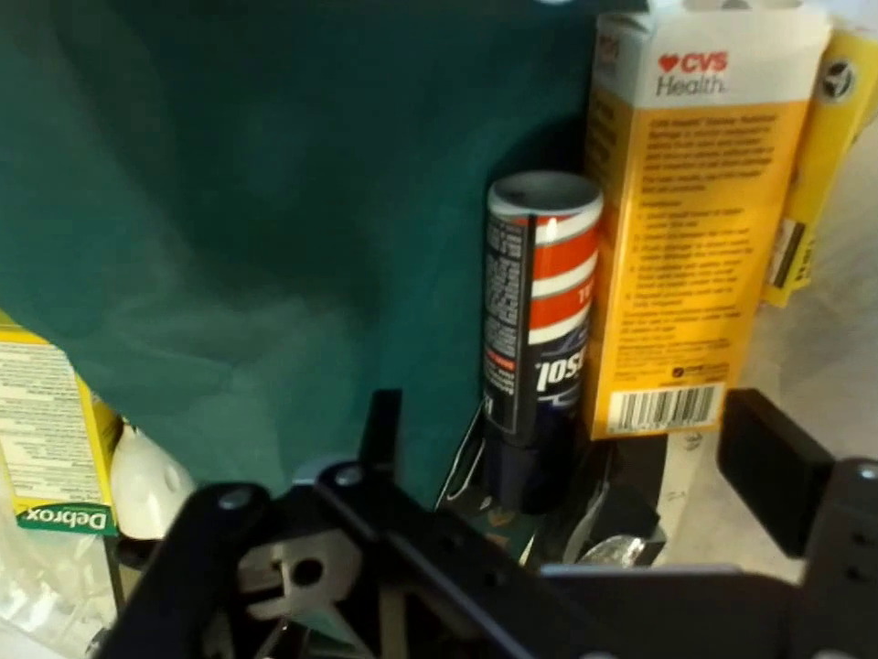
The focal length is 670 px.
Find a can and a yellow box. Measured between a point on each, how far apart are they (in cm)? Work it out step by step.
Can: at (545, 204), depth: about 20.1 cm
Yellow box: at (54, 424), depth: about 27.4 cm
Difference across the image: about 20.4 cm
Depth difference = 27.4 - 20.1 = 7.3 cm
Straight-line distance = sqrt(difference across the image^2 + depth difference^2) = sqrt(20.4^2 + 7.3^2) = 21.7 cm
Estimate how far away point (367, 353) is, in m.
0.205
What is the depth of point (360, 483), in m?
0.114
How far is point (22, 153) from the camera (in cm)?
14.6
